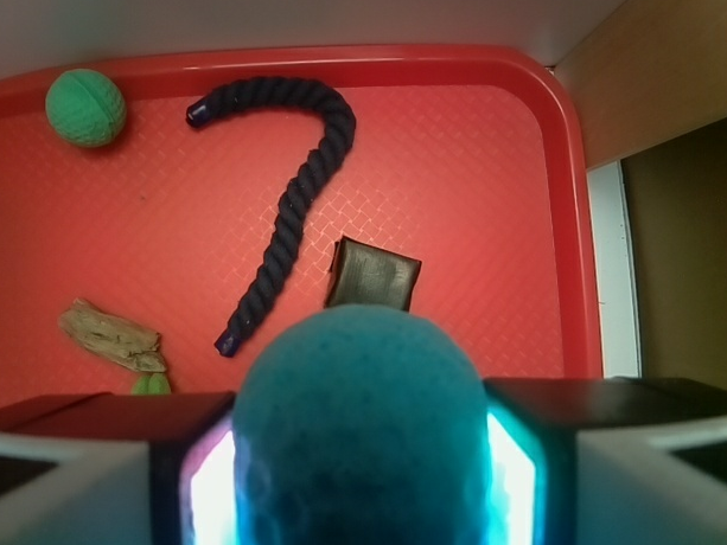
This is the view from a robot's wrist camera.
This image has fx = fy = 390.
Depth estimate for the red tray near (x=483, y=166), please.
24.0 cm
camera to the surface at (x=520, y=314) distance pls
24.1 cm
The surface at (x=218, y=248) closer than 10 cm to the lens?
nope
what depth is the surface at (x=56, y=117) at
17.9 cm
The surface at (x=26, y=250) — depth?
20.1 cm
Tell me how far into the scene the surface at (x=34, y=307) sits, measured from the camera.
20.1 cm
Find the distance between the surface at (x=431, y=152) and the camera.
23.6 cm
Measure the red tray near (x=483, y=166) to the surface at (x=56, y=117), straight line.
23.6 cm
